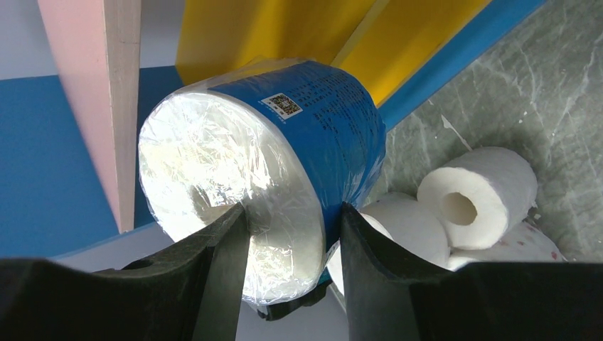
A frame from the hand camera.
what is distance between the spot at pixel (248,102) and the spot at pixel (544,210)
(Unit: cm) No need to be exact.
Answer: approx 42 centimetres
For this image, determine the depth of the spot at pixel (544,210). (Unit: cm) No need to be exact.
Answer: Looks like 38 centimetres.
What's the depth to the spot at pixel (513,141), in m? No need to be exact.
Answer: Close to 0.38 metres.
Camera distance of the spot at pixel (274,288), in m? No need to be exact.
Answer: The camera is 0.15 metres from the spot at pixel (274,288).
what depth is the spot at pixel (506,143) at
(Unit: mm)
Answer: Approximately 388 millimetres.
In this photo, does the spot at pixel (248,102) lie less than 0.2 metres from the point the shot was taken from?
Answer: Yes.
